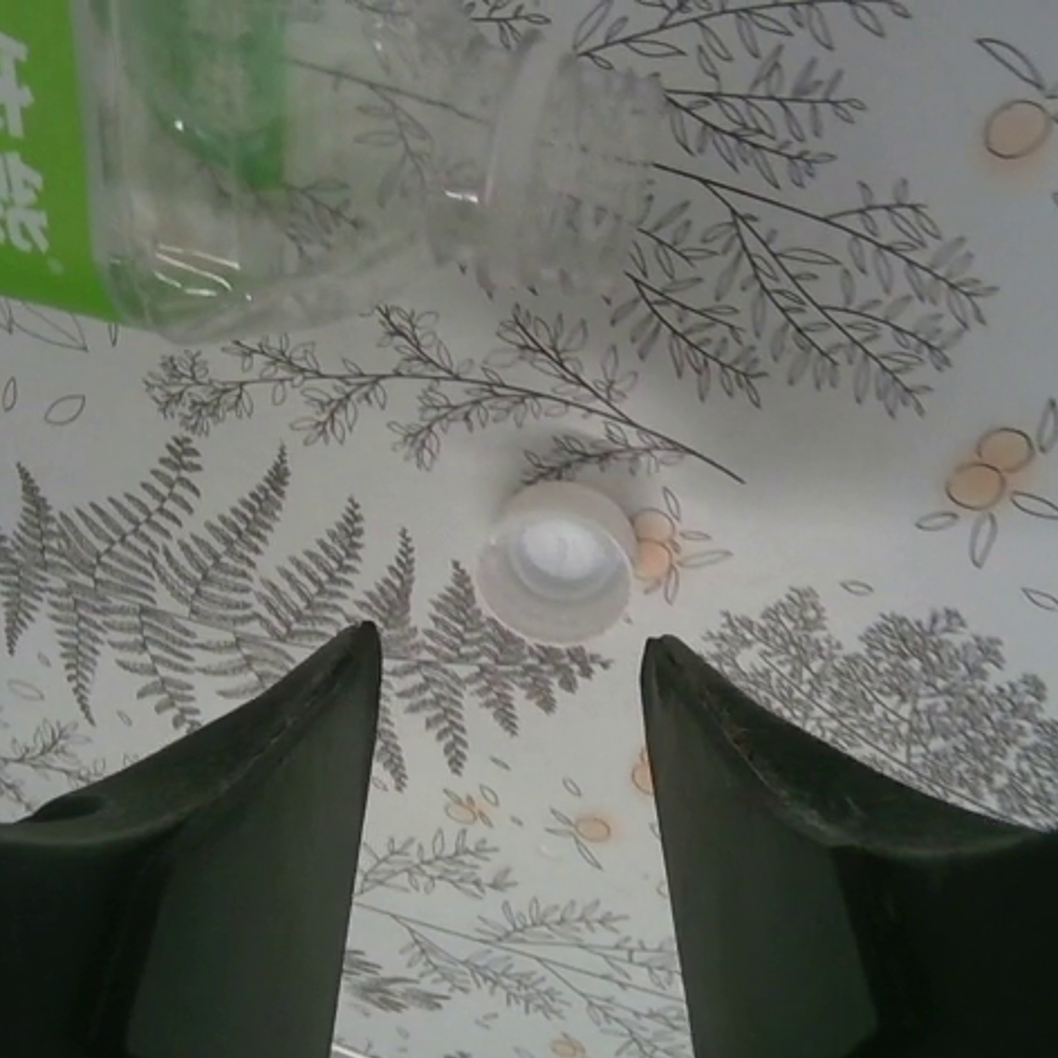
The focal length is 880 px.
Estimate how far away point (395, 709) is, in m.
0.214
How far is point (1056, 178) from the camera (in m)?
0.132
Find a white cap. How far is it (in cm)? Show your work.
Position in the image: (552, 570)
Opposite edges: (494, 531), (629, 598)
Size in pixels = √((629 - 494)² + (598 - 531)²) = 151 px
Actual size ≈ 3.0 cm
Distance = focal length · actual size / size in pixels = 880 · 3.0 / 151 = 17.5 cm
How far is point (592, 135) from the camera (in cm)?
14.2
